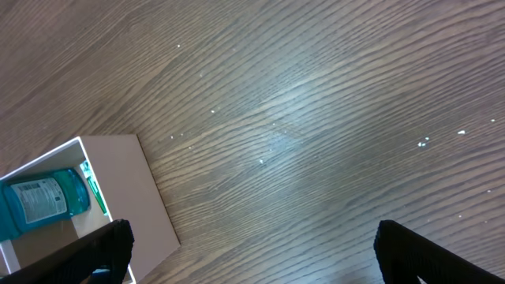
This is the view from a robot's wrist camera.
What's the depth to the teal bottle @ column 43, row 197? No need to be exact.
14 in
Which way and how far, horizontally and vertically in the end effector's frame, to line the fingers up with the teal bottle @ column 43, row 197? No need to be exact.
left: 12 in and down: 6 in
